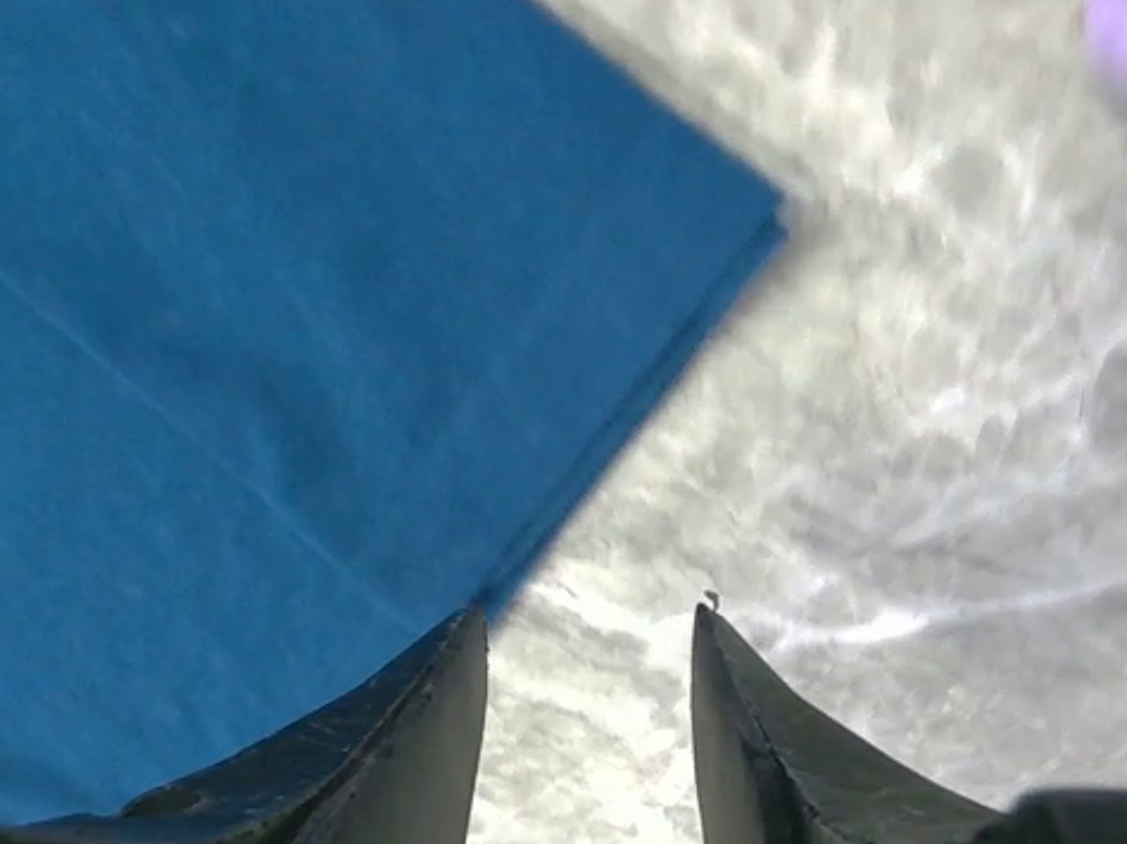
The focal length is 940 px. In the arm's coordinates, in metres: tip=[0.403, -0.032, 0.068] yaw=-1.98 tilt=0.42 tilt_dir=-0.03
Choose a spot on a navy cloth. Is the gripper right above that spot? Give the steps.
Navy cloth: at (274, 276)
Spot straight below the gripper: (639, 478)
Error right in the image ≈ -0.074 m
Error up in the image ≈ 0.041 m
Image right, in the arm's axes = (cos(yaw), sin(yaw)) = (cos(-1.98), sin(-1.98)) = (-0.398, -0.917)
Image up, in the arm's axes = (-sin(yaw), cos(yaw)) = (0.917, -0.398)
Move = error right × image right + error up × image up = -0.074 × (-0.398, -0.917) + 0.041 × (0.917, -0.398) = (0.067, 0.052) m
Target = tip + move = (0.403, -0.032) + (0.067, 0.052) = (0.470, 0.020) m
Distance to move = √(0.067² + 0.052²) = 0.085 m
Lined up (within 0.02 m)? 0.085 ≥ 0.02, so no
